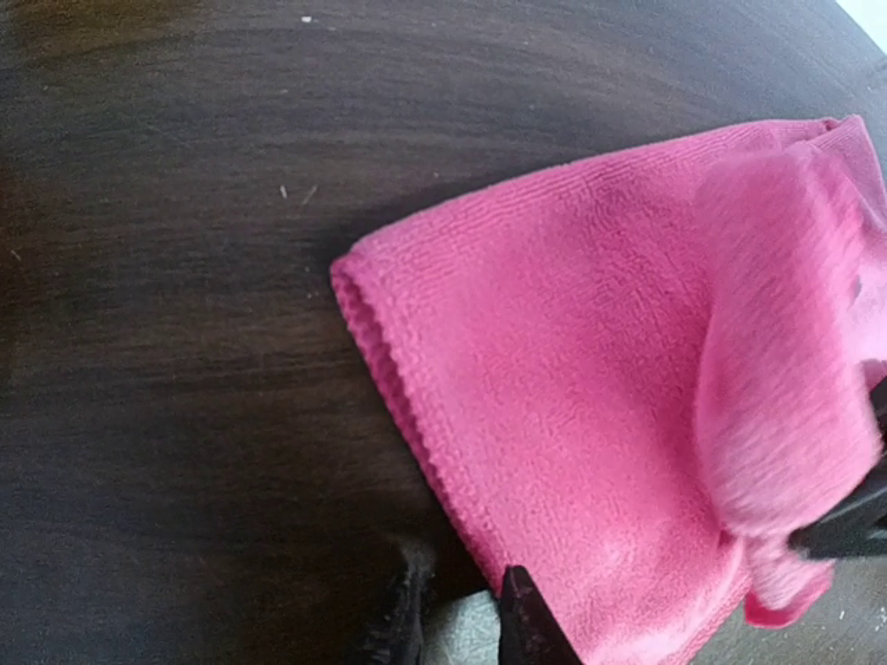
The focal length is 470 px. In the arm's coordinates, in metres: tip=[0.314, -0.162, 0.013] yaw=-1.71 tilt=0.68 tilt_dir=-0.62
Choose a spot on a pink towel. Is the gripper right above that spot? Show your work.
Pink towel: pixel (624, 349)
Spot straight below the gripper: (449, 578)
Error right in the picture ≈ 0.044 m
Error up in the picture ≈ 0.055 m
Picture right, in the arm's axes = (cos(yaw), sin(yaw)) = (cos(-1.71), sin(-1.71)) = (-0.139, -0.990)
Picture up, in the arm's axes = (-sin(yaw), cos(yaw)) = (0.990, -0.139)
Move = error right × picture right + error up × picture up = 0.044 × (-0.139, -0.990) + 0.055 × (0.990, -0.139) = (0.048, -0.051) m
Target = tip + move = (0.314, -0.162) + (0.048, -0.051) = (0.362, -0.213) m
Distance to move = √(0.048² + (-0.051)²) = 0.070 m
Lined up (within 0.02 m)? 0.070 ≥ 0.02, so no
